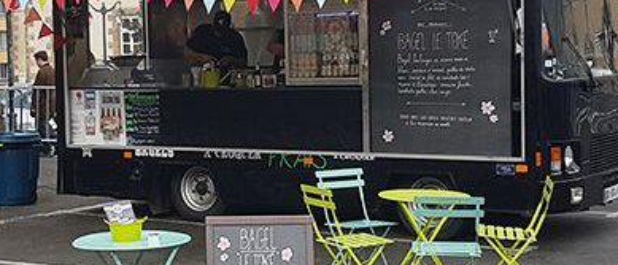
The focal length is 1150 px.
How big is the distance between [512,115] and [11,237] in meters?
4.76

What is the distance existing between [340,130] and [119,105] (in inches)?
101

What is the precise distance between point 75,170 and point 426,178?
156 inches

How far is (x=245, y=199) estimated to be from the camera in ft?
36.7

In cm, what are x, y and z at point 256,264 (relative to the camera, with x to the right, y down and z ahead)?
(-25, 63, 556)

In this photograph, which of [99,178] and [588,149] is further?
[99,178]

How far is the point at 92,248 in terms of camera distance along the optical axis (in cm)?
543

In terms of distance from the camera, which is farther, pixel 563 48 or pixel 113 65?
pixel 113 65

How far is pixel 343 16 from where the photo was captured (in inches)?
421

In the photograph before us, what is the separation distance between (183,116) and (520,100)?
11.3 feet

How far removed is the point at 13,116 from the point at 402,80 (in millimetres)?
8350

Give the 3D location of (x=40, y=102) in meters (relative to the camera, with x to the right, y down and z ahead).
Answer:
(-4.02, -0.45, 17.11)

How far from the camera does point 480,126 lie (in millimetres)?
9930

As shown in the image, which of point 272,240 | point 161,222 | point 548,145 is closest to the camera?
point 272,240

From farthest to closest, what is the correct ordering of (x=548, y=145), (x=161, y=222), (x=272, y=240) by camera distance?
(x=161, y=222) → (x=548, y=145) → (x=272, y=240)

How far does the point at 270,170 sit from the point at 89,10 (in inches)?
108

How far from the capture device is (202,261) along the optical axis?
31.2ft

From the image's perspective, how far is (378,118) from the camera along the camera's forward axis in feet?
34.2

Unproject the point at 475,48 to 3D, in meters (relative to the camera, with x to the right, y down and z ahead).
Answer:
(1.42, -0.72, 9.91)

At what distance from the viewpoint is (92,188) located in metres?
12.0

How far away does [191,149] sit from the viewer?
11.4m

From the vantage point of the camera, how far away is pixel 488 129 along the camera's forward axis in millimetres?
9902

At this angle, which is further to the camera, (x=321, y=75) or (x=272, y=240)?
(x=321, y=75)
